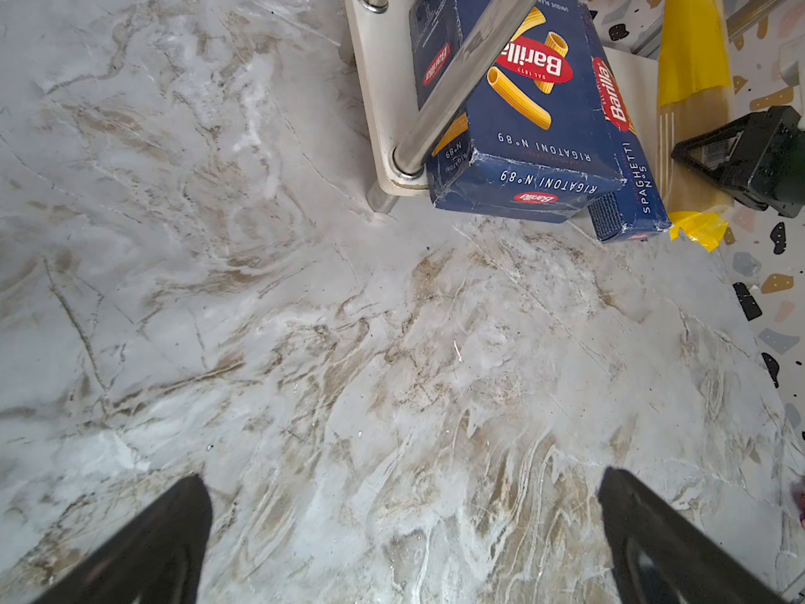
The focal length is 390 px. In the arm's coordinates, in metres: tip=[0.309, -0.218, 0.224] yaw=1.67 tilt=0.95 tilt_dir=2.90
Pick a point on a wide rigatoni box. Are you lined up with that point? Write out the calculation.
Wide rigatoni box: pixel (522, 159)
Where the gripper would land if lowered straight down: (280, 466)
Offset right in the picture ≈ 0.118 m
Offset up in the picture ≈ 0.179 m
Picture right, in the arm's axes = (cos(yaw), sin(yaw)) = (cos(1.67), sin(1.67)) = (-0.099, 0.995)
Picture up, in the arm's axes = (-sin(yaw), cos(yaw)) = (-0.995, -0.099)
Move = offset right * picture right + offset up * picture up = 0.118 * (-0.099, 0.995) + 0.179 * (-0.995, -0.099) = (-0.190, 0.100) m
Target = tip + move = (0.309, -0.218) + (-0.190, 0.100) = (0.119, -0.118) m
Length of the move = sqrt((-0.190)^2 + 0.100^2) = 0.215 m
Lined up (within 0.02 m)? 0.215 >= 0.02, so no
